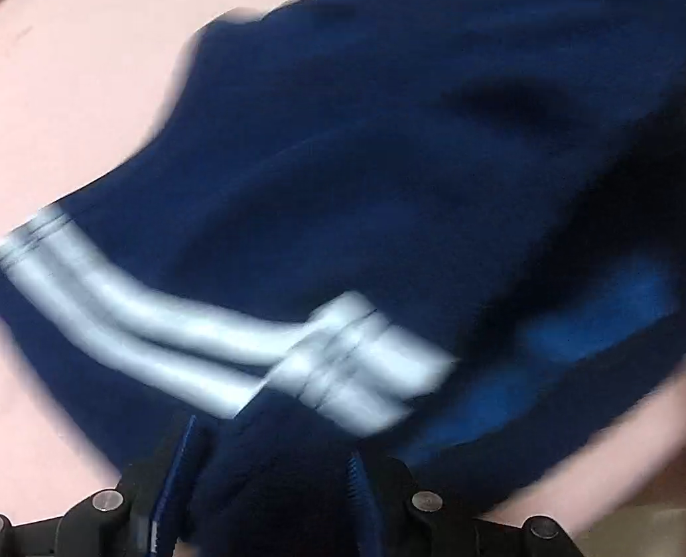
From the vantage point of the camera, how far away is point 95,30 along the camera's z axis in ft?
1.08

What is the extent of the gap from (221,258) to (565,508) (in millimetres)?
174

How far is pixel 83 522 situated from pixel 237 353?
8.5cm

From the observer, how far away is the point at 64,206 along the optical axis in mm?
184

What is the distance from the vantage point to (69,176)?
0.21m

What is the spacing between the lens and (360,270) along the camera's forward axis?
0.14 m

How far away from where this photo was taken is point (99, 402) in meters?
0.13

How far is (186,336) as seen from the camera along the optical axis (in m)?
0.14

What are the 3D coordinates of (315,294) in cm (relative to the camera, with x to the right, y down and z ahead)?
(-1.0, 0.6, 14.3)

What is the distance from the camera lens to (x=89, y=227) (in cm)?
17.3

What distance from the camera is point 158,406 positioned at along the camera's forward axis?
0.432 feet

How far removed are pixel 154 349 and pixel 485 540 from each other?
0.422 feet

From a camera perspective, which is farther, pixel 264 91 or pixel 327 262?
pixel 264 91

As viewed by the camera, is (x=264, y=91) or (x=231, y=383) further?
(x=264, y=91)

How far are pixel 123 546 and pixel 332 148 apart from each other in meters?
0.15

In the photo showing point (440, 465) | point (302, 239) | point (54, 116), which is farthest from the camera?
point (54, 116)

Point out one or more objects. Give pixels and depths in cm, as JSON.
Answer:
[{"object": "pink bed", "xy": [72, 63], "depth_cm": 29.1}]

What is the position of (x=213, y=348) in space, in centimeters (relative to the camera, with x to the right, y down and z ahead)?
(-4.6, 2.5, 13.9)
